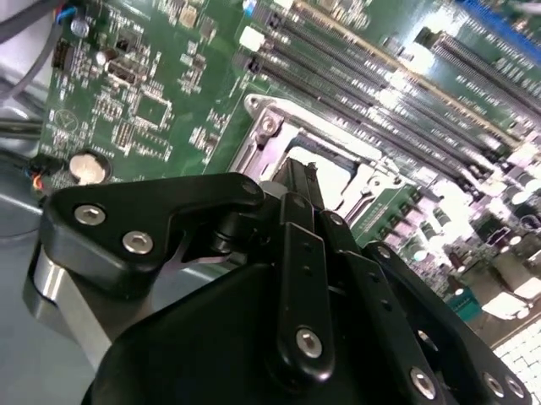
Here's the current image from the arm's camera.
<question>Tell me by how much the spot at pixel (536, 156) is farther from the camera than the spot at pixel (268, 357). Roughly is fine.</question>
<answer>12 cm</answer>
<question>Distance from the spot at pixel (401, 211) to the spot at pixel (213, 95)? Roughly is fine.</question>
<answer>13 cm</answer>
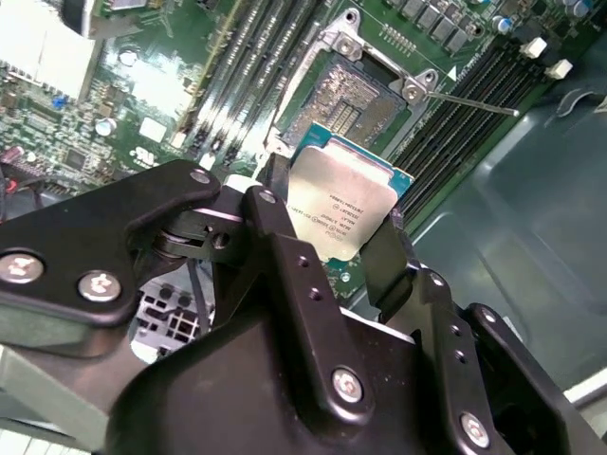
<question>Tell me by how much the spot at pixel (524, 27) is farther from the camera than the spot at pixel (183, 364). Roughly is fine.</question>
<answer>13 cm</answer>
<question>Distance from the spot at pixel (303, 200) to the spot at pixel (313, 265)? Roughly is fine.</question>
<answer>6 cm</answer>
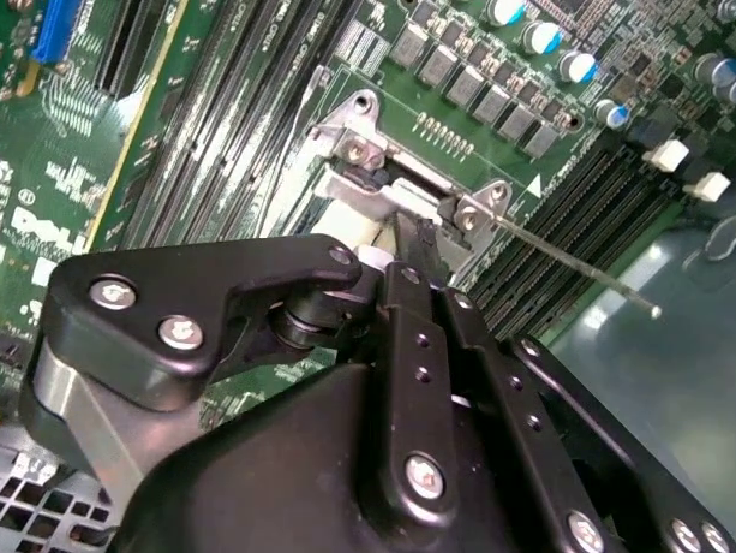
<question>Distance from the spot at pixel (17, 23) to the spot at pixel (428, 195)? Roughly is fine.</question>
<answer>12 cm</answer>
